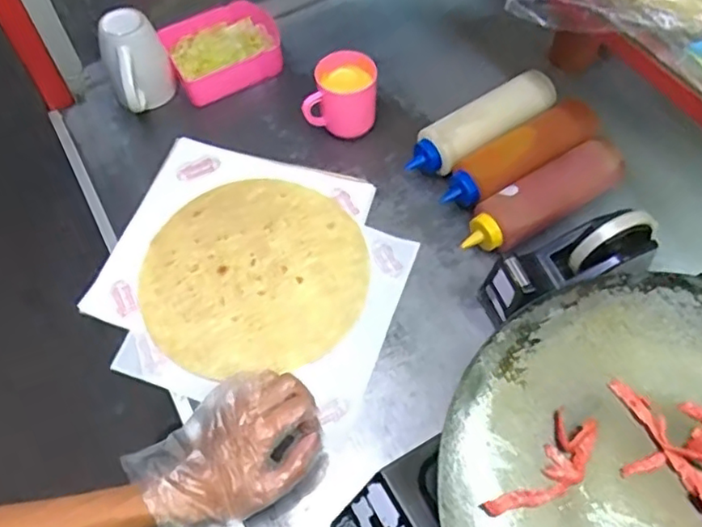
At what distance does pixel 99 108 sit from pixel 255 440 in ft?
1.752

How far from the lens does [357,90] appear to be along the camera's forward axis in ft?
2.400

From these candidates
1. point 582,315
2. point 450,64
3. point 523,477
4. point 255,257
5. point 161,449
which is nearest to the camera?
point 523,477

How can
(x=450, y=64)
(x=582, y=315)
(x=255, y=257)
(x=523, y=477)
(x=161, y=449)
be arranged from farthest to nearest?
(x=450, y=64) → (x=255, y=257) → (x=161, y=449) → (x=582, y=315) → (x=523, y=477)

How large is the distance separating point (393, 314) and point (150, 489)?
286 mm

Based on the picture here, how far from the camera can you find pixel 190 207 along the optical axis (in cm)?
73.4

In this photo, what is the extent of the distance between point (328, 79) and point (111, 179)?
11.68 inches

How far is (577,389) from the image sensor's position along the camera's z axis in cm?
45.4

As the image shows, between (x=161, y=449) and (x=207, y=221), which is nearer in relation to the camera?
(x=161, y=449)

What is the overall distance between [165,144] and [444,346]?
0.437m

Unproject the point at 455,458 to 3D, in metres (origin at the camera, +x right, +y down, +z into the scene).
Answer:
(0.071, 0.132, 0.422)

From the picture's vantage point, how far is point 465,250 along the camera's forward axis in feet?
2.263

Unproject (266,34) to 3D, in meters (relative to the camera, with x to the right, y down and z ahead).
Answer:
(-0.124, -0.336, 0.917)

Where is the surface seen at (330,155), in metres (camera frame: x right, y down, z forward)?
(-0.026, -0.136, 0.788)

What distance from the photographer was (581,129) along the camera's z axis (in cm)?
73.9

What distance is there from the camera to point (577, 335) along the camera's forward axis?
0.474 m

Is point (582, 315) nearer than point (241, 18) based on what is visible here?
Yes

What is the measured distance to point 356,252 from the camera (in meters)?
0.699

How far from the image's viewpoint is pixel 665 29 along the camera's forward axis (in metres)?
0.442

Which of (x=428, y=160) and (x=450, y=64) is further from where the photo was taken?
(x=450, y=64)

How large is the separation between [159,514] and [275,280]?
264mm

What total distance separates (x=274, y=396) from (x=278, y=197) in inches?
10.34

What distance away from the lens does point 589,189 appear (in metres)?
0.687
